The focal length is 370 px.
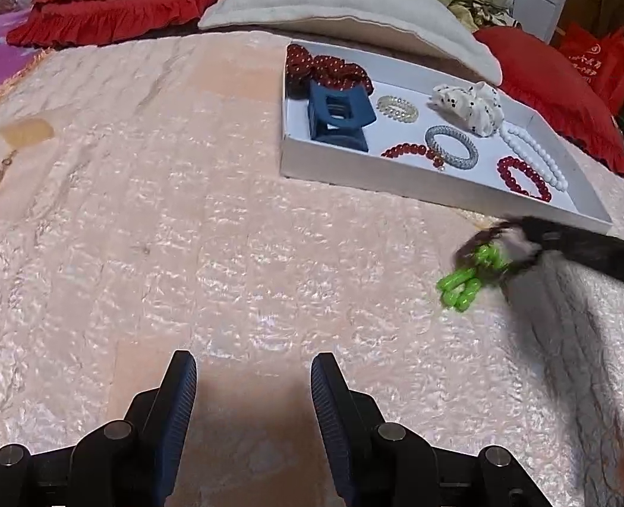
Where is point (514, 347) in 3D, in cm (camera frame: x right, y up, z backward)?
(13.2, -5.6, -20.3)

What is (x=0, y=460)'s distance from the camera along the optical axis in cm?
4.9

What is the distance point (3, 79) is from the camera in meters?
0.309

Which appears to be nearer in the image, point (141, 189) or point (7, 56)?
point (141, 189)

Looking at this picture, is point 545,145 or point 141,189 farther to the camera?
point 545,145

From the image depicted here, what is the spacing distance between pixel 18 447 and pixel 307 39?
52.2 cm

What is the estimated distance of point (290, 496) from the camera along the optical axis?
130 millimetres

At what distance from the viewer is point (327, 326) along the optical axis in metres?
0.186

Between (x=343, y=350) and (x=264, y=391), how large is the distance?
45 millimetres

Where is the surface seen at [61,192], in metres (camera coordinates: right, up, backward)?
(-0.168, 0.045, -0.205)

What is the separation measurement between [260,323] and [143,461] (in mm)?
115

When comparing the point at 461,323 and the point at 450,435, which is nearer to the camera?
the point at 450,435

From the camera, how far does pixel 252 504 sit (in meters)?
0.124

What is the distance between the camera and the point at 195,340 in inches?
6.49

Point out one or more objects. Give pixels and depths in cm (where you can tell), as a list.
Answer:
- red bag (598, 60)
- red dotted scrunchie (328, 66)
- white pillow (346, 7): 40.6 cm
- white tray (375, 173): 24.7 cm
- white dotted scrunchie (470, 105): 32.5 cm
- green bead bracelet (470, 277)

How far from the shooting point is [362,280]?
0.682 ft

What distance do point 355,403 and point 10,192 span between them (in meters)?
0.265

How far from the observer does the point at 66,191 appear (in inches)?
8.10
